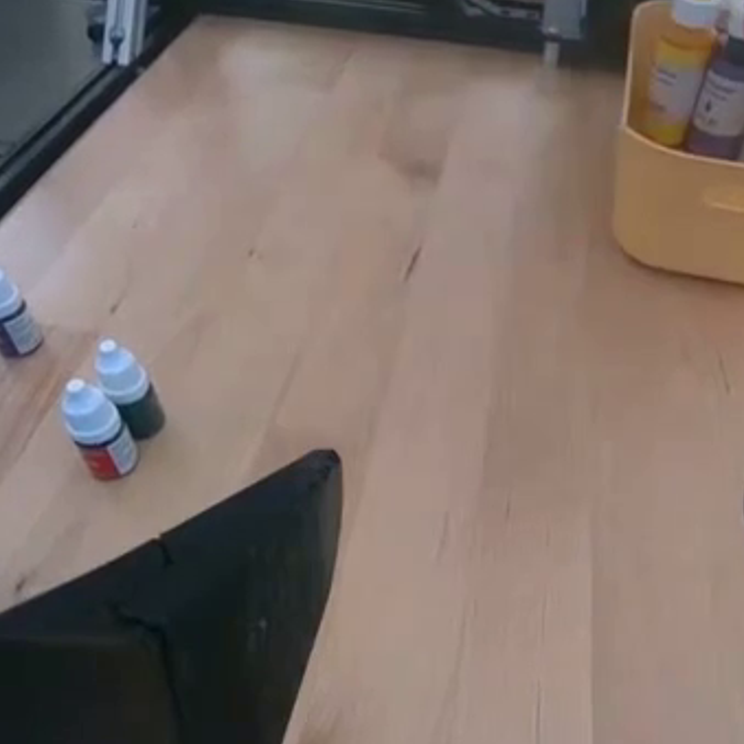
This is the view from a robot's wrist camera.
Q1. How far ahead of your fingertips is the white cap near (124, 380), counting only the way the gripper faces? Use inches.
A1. 6.2 in

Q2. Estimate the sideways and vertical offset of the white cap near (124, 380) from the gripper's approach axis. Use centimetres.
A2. Left: 14.6 cm, down: 4.0 cm

